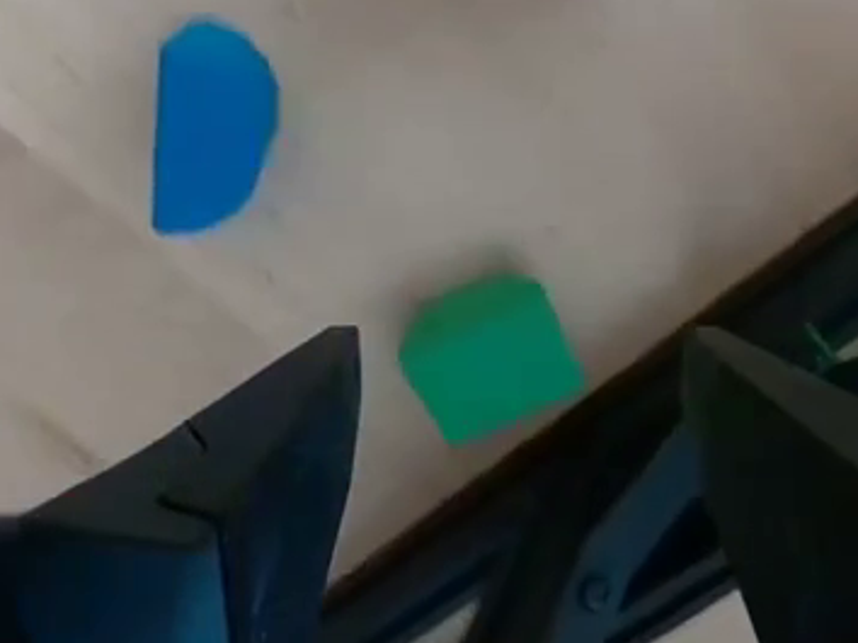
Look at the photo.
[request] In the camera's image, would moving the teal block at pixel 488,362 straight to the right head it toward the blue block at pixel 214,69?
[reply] no
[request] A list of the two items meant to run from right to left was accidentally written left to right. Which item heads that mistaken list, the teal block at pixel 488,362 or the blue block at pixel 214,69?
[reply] the blue block
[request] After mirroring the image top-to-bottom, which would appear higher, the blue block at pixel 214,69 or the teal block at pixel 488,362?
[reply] the teal block
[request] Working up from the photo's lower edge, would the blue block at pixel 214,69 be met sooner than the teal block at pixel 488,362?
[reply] no
